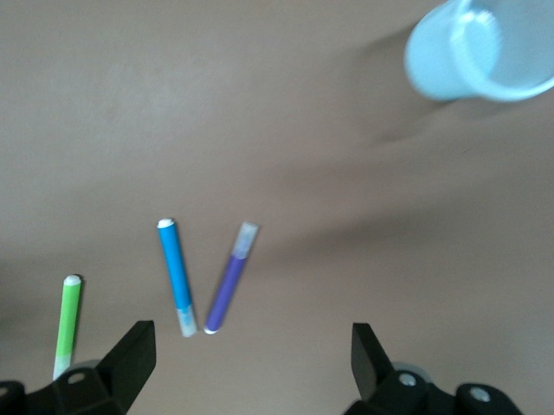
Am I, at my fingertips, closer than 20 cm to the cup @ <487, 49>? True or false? false
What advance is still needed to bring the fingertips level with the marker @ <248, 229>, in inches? Estimated 7.1 in.
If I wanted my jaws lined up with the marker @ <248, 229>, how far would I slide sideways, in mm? I'd say 18 mm to the left.
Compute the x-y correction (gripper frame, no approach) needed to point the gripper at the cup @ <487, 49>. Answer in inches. It's 7.8 in to the right and 7.3 in up.
